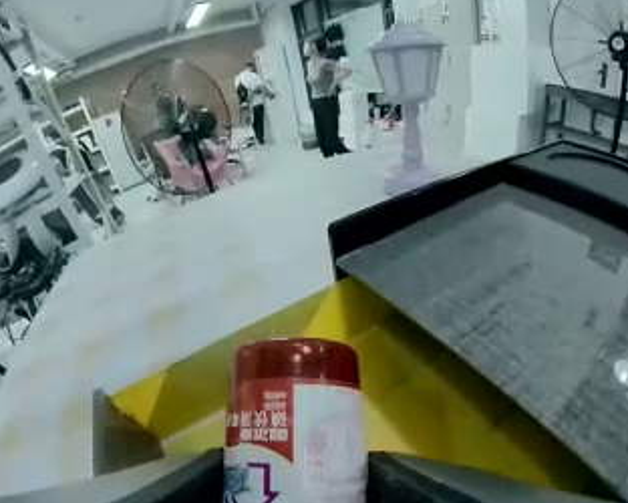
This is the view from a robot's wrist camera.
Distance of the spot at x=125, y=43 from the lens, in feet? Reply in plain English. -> Depth: 15.4 ft.
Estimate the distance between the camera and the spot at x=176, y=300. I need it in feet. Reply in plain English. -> Close to 0.9 ft.
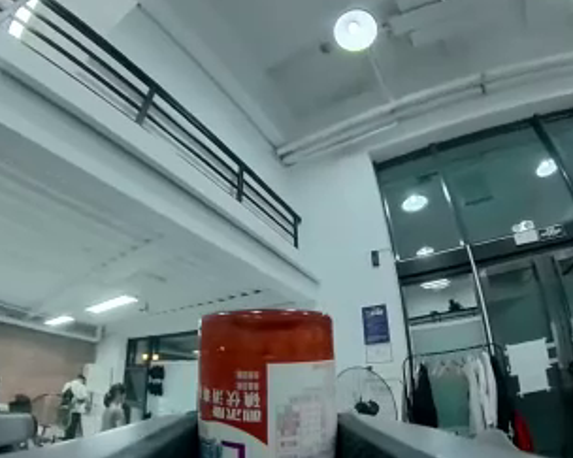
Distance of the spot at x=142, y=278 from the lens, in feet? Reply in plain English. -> Depth: 11.6 ft.
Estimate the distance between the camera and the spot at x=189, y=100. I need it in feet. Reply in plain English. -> Close to 10.5 ft.
